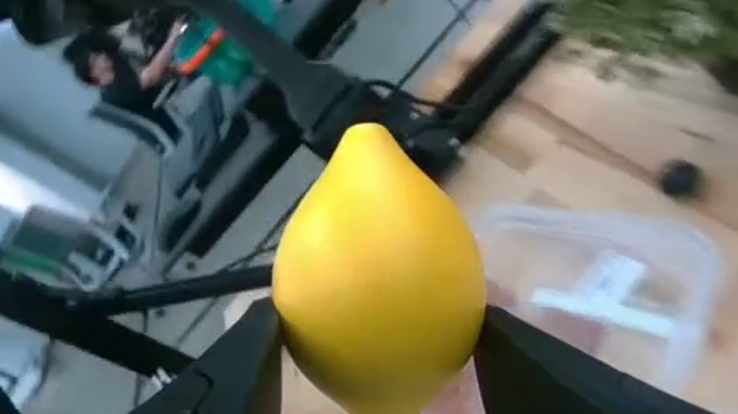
<question>Figure out whether the spot at x=223, y=234 or the spot at x=601, y=374 is nearer the camera.
(1) the spot at x=601, y=374
(2) the spot at x=223, y=234</question>
<answer>1</answer>
<question>How do the spot at x=610, y=338 and the spot at x=42, y=114 compare, which is closer to the camera?
(1) the spot at x=610, y=338
(2) the spot at x=42, y=114</question>
<answer>1</answer>
<question>What is the direct line distance between the spot at x=722, y=283 and the spot at x=601, y=374?
(1) 61.0 centimetres
(2) 31.1 centimetres</question>
<answer>2</answer>
<question>Estimate how far from the lens the spot at x=351, y=389 is.
(1) 16.2 centimetres
(2) 9.7 centimetres</question>
<answer>2</answer>
<question>I'd like the distance from the camera to the spot at x=722, y=283.
(1) 32.9 centimetres
(2) 15.4 centimetres</question>
<answer>1</answer>
